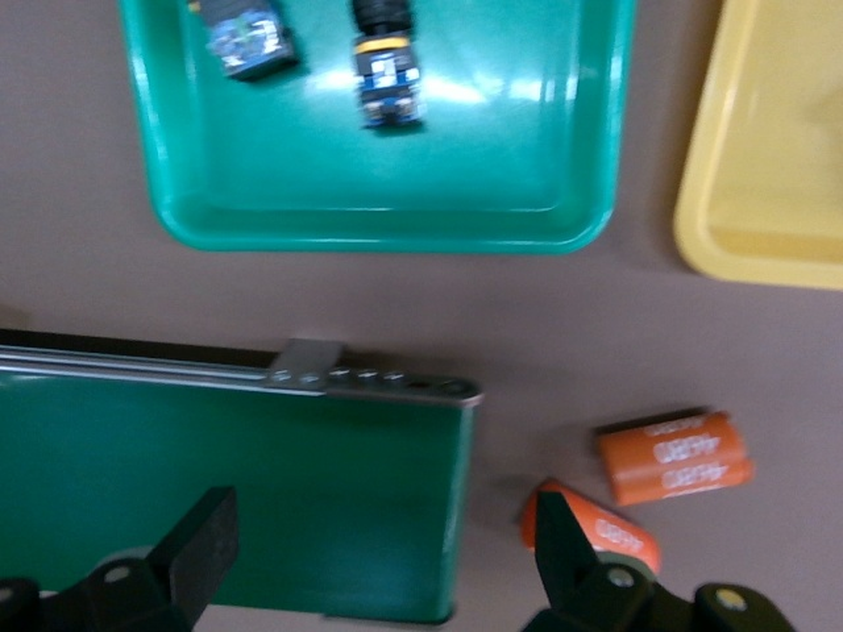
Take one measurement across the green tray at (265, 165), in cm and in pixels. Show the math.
Actual size ≈ 25.2 cm
Edges: (141, 127), (621, 127)
Size in the image = 621 − 141 = 480 px
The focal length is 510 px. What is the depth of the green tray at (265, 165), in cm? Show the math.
Depth = focal length × actual size / size in the image = 510 × 25.2 / 480 = 26.8 cm
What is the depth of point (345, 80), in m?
0.280
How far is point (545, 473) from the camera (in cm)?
35.4
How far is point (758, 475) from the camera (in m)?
0.349
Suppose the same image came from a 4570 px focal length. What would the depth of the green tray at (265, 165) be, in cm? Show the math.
Depth = focal length × actual size / size in the image = 4570 × 25.2 / 480 = 239.9 cm
